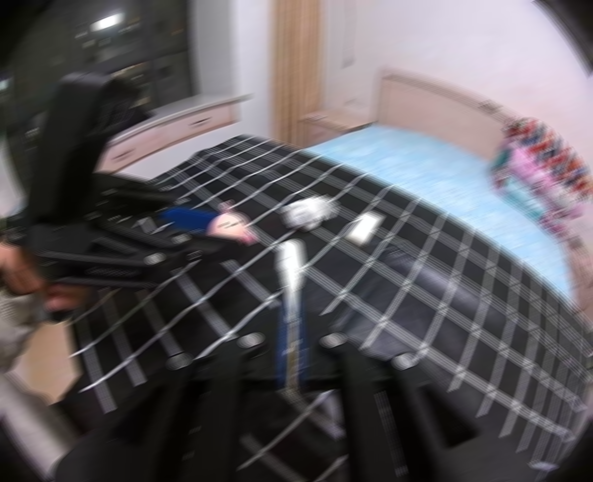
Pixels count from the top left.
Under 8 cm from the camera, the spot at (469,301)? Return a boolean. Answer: False
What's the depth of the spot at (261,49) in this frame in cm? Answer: 120.8
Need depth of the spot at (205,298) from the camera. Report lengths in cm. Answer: 21.3
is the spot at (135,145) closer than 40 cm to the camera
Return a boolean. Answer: False
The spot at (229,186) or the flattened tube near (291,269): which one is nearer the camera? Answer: flattened tube near (291,269)
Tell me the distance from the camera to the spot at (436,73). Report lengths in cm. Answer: 106.8
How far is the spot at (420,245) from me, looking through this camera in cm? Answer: 25.2
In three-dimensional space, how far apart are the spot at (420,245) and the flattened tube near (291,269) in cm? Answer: 20.4
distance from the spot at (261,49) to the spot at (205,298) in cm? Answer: 178.5
